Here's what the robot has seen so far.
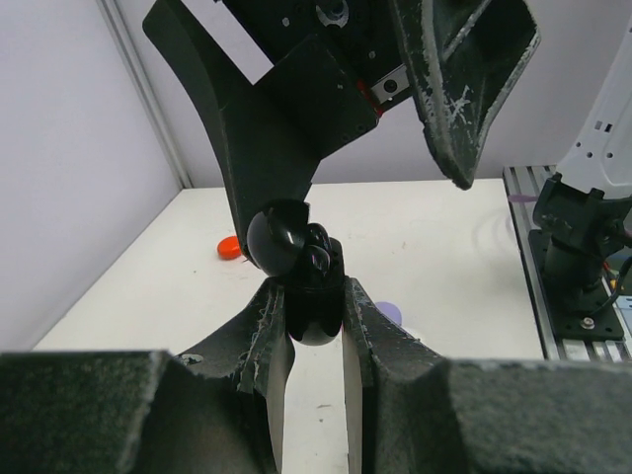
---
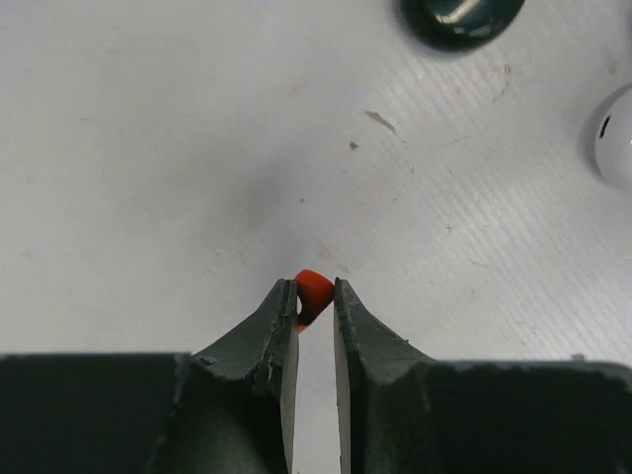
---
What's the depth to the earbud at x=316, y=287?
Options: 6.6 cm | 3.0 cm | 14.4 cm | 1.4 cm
14.4 cm

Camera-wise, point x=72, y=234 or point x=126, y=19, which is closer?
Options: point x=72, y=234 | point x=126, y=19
point x=126, y=19

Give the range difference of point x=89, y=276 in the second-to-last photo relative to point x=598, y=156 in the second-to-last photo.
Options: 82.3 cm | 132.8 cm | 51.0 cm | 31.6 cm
31.6 cm

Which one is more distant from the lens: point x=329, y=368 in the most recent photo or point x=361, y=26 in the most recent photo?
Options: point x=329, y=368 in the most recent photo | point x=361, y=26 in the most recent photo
point x=329, y=368 in the most recent photo

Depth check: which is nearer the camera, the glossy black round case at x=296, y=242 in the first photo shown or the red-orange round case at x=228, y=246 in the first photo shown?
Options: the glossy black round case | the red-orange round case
the glossy black round case

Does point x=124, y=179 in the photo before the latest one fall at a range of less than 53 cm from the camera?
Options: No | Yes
No

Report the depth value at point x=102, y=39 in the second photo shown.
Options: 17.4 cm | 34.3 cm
17.4 cm

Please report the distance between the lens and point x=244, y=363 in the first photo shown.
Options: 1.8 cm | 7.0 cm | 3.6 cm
7.0 cm

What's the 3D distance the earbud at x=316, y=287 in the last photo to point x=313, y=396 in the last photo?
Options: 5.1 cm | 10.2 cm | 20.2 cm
10.2 cm

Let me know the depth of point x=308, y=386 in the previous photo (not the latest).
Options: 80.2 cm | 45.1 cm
45.1 cm

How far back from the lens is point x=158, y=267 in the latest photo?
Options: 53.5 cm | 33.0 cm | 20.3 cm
20.3 cm

